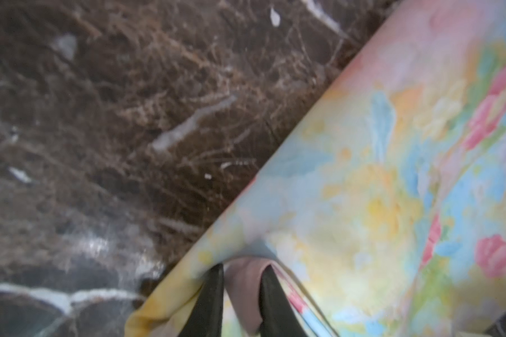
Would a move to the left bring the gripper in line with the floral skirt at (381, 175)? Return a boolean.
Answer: False
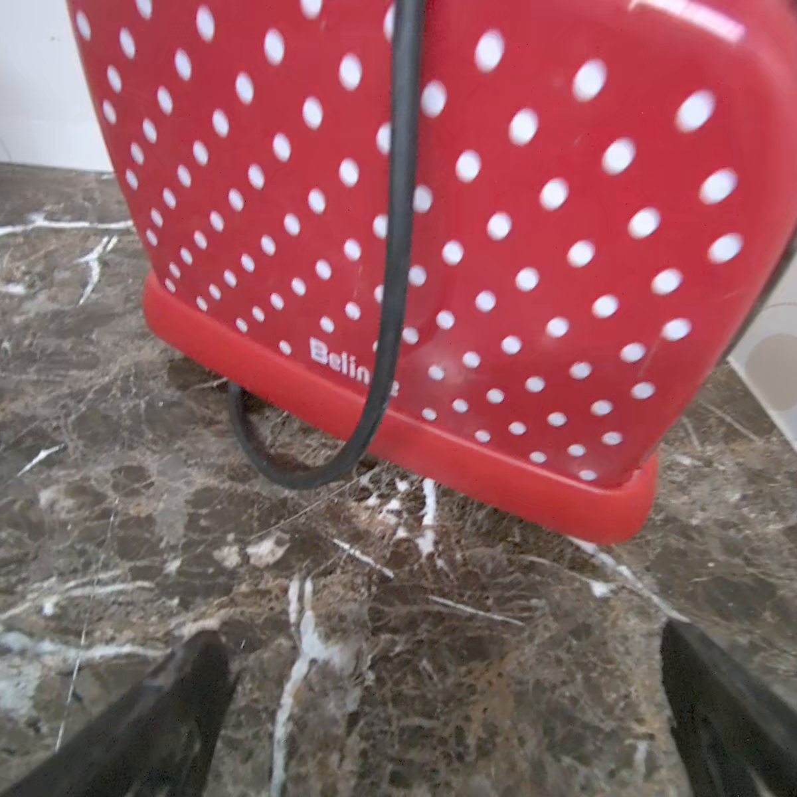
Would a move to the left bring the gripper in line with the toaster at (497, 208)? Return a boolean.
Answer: False
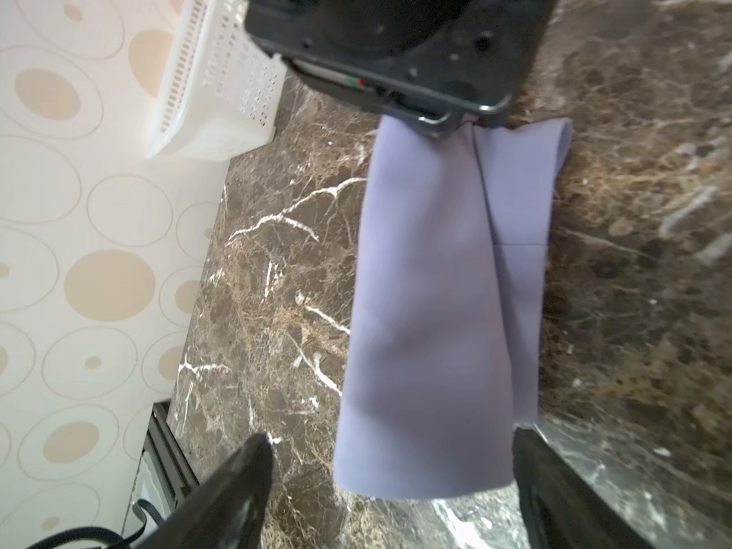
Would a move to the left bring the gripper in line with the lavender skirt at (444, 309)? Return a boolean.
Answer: False
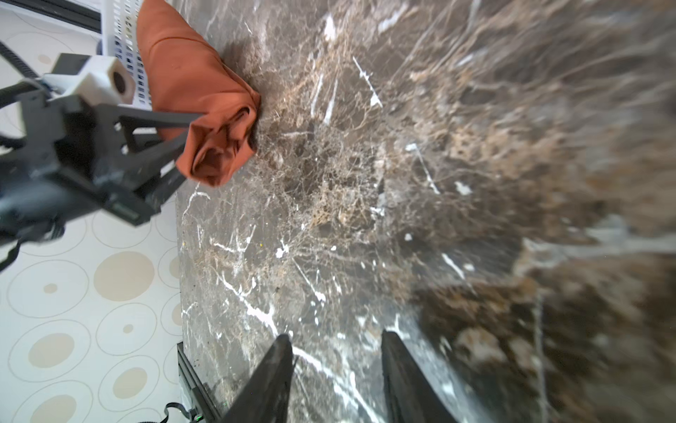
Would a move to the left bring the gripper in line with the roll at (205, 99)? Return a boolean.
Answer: True
